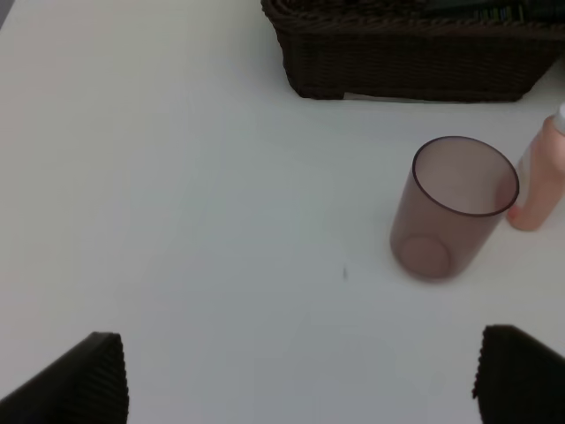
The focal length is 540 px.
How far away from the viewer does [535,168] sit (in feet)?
1.415

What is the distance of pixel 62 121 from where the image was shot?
1.738 ft

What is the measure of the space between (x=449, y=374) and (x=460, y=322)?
44 mm

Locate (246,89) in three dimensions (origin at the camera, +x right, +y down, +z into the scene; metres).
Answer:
(-0.037, -0.126, 0.571)

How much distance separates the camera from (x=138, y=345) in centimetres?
39.1

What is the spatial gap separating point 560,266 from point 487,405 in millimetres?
384

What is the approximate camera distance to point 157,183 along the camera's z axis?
0.487m

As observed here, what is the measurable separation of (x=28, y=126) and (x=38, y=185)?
78 millimetres

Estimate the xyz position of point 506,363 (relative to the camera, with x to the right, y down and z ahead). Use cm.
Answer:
(4.5, 3.1, 10.9)

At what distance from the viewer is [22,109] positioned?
0.538 m

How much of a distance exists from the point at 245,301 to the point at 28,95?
1.064 feet

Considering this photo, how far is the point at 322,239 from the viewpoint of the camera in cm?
45.7

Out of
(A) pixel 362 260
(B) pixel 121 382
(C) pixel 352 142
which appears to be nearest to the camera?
(B) pixel 121 382

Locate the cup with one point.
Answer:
(452,208)

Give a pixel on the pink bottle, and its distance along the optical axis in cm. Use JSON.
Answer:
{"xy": [539, 182], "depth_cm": 43.2}

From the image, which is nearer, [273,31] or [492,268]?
[492,268]

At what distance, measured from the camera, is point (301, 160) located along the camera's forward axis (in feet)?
1.680

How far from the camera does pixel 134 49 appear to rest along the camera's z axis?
60.5 centimetres

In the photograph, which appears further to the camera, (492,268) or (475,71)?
(475,71)

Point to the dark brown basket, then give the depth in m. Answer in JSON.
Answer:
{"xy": [407, 71], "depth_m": 0.516}
